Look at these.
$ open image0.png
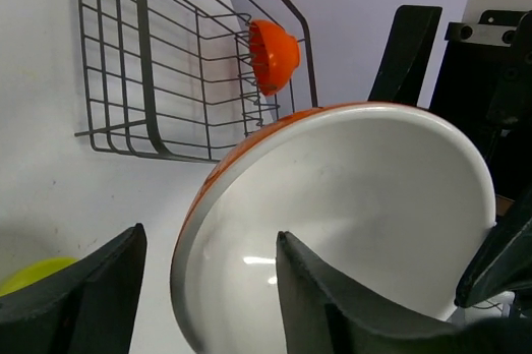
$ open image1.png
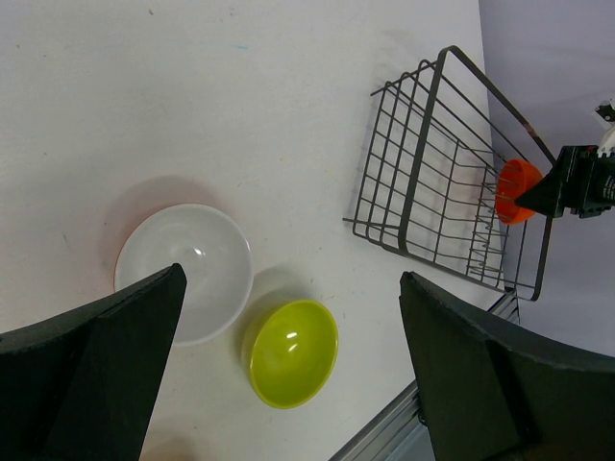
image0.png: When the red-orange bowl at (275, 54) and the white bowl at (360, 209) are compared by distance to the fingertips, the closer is the white bowl.
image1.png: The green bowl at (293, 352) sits 30.2 cm from the gripper's fingertips.
